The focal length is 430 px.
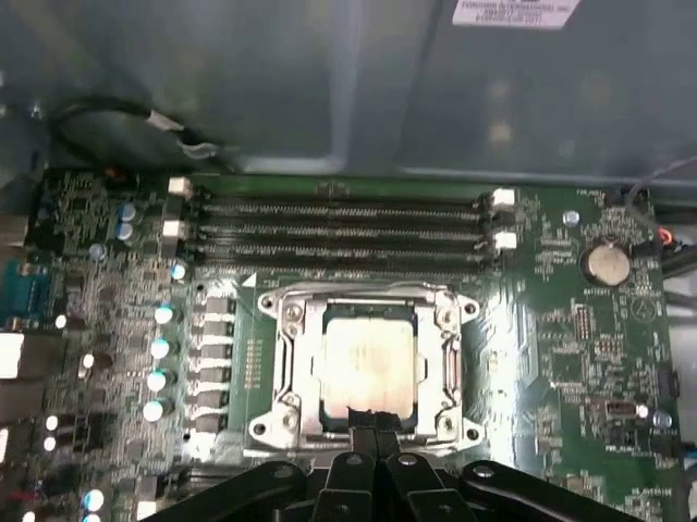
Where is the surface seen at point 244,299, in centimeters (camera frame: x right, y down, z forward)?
(-4.8, 1.5, 20.3)

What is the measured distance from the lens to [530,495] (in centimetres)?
9.6

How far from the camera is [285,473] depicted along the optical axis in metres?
0.102

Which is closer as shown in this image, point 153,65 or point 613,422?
point 153,65

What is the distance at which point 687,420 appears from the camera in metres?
0.211

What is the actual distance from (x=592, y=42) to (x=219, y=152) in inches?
5.98

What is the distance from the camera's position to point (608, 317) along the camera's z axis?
20.6cm

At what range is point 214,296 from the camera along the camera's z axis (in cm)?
20.2

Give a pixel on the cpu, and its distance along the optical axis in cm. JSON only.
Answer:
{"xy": [371, 359], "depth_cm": 19.1}

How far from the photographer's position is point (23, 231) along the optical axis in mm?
181

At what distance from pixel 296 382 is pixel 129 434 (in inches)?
3.08

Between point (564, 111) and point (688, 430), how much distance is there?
17.2cm

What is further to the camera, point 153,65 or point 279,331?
point 279,331

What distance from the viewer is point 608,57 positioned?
0.128 metres

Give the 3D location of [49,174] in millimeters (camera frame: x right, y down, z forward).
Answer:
(-148, -46, 213)

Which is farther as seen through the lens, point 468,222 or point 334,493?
point 468,222

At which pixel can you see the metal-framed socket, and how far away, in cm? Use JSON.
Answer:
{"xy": [285, 327], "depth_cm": 19.7}

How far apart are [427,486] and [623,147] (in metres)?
0.164

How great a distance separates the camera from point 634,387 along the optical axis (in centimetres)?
20.0
